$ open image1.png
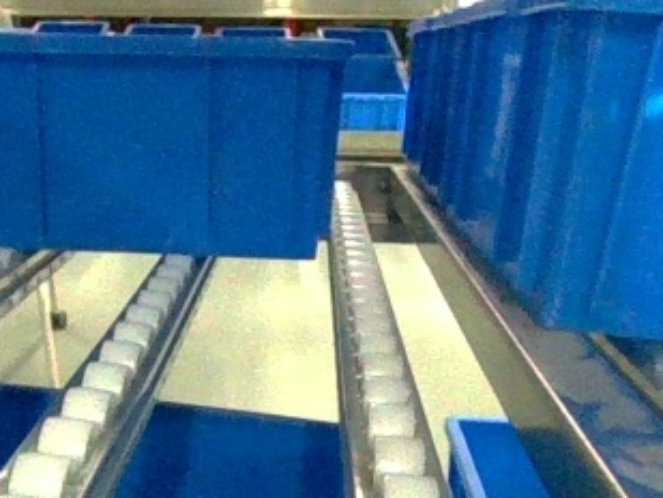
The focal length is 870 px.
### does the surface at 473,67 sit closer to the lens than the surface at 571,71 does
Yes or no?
no

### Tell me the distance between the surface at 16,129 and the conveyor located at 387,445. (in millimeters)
441

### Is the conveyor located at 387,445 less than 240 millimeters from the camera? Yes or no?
no

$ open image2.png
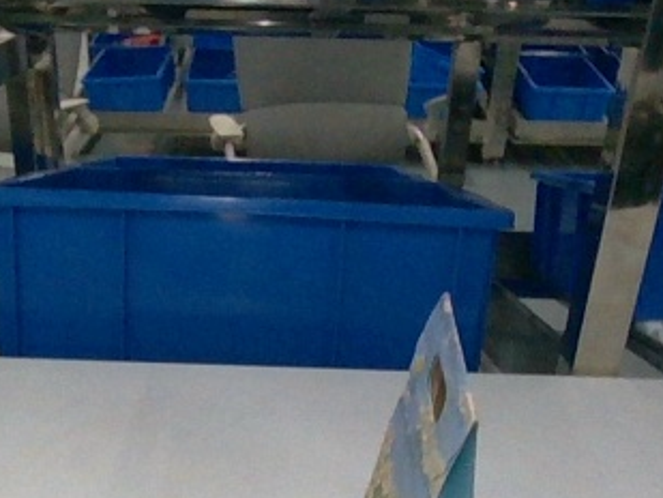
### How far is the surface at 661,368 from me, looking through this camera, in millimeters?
1060

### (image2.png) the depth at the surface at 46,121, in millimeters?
1297

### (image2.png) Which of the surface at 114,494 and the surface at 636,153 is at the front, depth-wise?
surface at 114,494

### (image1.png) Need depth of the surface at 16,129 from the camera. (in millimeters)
672

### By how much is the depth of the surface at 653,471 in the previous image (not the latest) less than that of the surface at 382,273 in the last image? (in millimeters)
453

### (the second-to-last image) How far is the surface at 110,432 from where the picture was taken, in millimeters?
398

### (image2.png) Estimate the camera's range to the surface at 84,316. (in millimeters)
752

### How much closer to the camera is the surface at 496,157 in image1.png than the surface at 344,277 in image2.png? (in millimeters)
175

